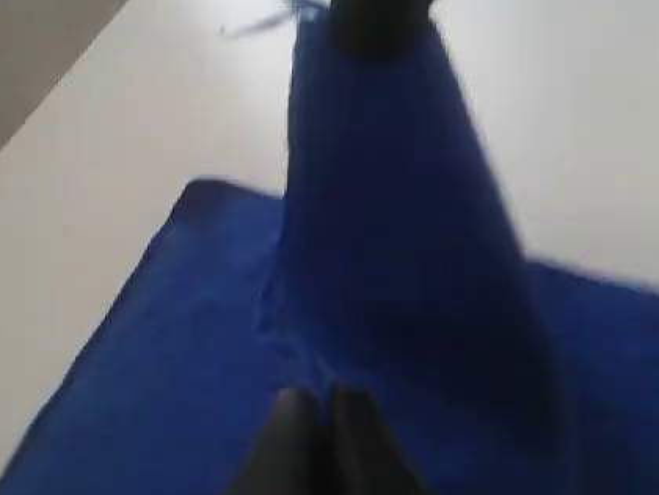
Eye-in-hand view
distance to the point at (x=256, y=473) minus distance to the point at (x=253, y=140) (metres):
-0.400
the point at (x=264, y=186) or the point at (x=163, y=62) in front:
point at (x=264, y=186)
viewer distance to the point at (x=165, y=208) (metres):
0.480
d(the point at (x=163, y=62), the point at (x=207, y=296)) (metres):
0.243
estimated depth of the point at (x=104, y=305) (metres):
0.448
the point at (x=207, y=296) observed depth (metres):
0.412
